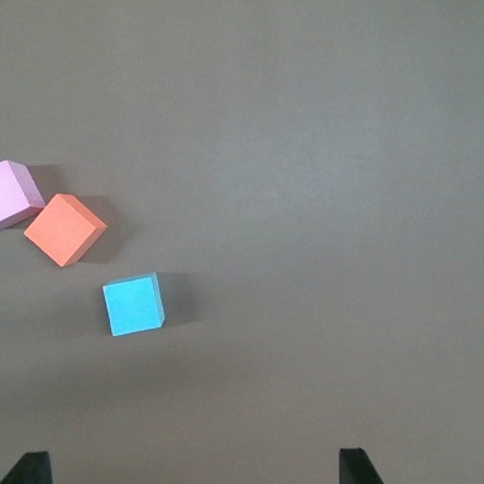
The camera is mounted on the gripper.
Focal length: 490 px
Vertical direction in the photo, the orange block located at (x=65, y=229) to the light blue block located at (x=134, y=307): down.
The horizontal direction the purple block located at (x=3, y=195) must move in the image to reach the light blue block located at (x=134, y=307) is right.
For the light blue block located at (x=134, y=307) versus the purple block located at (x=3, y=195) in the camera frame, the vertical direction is down.
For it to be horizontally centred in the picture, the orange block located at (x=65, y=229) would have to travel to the right.
